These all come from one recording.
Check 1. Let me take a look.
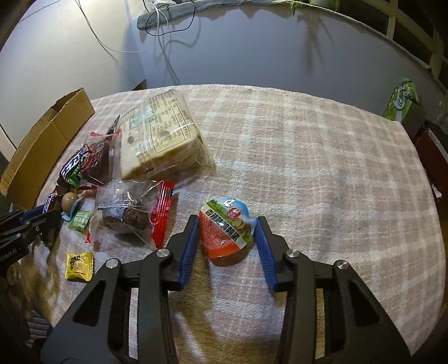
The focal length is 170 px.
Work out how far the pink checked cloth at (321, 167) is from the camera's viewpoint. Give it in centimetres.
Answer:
Roughly 15.0 cm.
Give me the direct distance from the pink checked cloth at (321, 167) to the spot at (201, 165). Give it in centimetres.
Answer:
Roughly 11.7 cm in a straight line.
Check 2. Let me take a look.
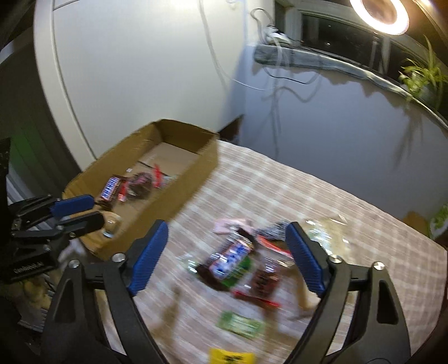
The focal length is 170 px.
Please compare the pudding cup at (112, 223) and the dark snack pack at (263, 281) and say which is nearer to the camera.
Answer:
That's the dark snack pack.
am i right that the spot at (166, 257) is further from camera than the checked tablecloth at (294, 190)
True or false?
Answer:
false
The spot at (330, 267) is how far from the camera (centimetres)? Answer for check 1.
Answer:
The camera is 6.3 cm from the spot at (330, 267).
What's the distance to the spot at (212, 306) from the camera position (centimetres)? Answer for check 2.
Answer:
15.3 cm.
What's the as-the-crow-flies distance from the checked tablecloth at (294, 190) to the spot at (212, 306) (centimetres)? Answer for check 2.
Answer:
Roughly 21.0 cm in a straight line.
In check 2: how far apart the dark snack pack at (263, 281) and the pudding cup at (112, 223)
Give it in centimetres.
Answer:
~22.2 cm
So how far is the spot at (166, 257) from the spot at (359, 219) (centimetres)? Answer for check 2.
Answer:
Looks like 30.0 cm.
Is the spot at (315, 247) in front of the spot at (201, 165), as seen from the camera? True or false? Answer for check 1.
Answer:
true
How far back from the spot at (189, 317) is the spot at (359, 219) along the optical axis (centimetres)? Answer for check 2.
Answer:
About 7.3 cm further away.
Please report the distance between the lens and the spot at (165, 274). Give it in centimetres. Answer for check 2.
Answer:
It's 17.9 cm away.
